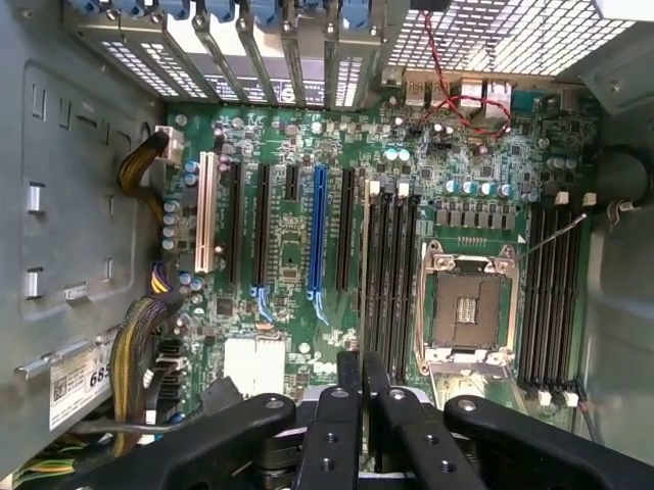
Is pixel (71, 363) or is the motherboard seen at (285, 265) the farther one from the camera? motherboard seen at (285, 265)
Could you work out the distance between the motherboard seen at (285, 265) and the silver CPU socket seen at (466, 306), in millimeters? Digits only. 140
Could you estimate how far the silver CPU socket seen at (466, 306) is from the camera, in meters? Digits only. 0.303
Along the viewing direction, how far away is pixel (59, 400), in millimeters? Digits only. 203
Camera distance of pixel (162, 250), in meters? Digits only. 0.297
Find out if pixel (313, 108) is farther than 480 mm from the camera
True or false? False
